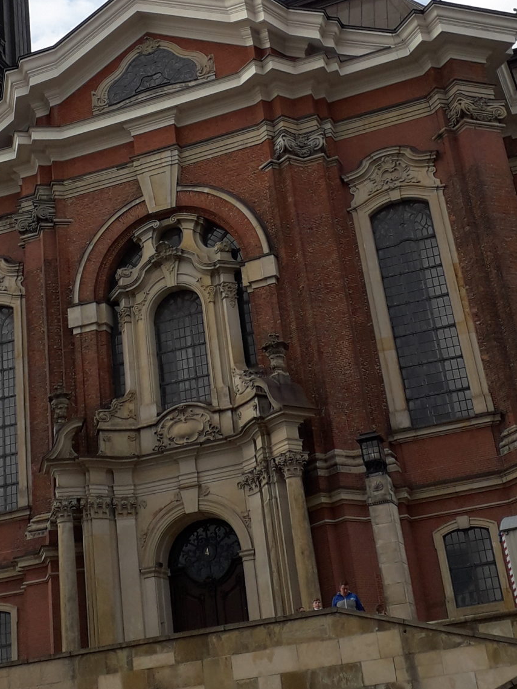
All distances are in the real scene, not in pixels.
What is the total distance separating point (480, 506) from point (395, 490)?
5.27ft

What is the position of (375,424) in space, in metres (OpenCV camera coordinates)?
(2.26, 1.53, 25.83)

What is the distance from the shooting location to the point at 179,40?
2986 cm

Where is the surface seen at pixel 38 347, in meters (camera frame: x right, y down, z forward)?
(-4.91, 0.06, 29.11)

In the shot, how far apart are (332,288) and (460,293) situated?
2580 mm

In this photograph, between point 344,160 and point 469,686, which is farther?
point 344,160

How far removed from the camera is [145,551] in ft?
86.2

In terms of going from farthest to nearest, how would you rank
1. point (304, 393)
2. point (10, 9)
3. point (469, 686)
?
1. point (10, 9)
2. point (304, 393)
3. point (469, 686)

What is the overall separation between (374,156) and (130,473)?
848 cm

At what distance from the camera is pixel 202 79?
2924 centimetres

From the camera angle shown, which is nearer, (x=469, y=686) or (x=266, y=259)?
(x=469, y=686)

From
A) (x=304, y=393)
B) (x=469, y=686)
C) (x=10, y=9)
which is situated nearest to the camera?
(x=469, y=686)

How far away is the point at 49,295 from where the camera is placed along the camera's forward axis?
28.9 m

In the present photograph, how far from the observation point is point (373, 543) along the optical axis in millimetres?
24841

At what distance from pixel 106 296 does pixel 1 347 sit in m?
3.15

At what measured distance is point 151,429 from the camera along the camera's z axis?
88.4 ft

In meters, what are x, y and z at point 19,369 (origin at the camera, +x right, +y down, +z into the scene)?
(-5.40, 0.57, 29.55)

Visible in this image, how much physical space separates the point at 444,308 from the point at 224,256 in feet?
15.5

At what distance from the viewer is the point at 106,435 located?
26.9 metres

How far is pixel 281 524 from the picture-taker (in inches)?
970

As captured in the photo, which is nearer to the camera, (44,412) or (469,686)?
(469,686)

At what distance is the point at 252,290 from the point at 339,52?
619 cm

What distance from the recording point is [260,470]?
25.1 m
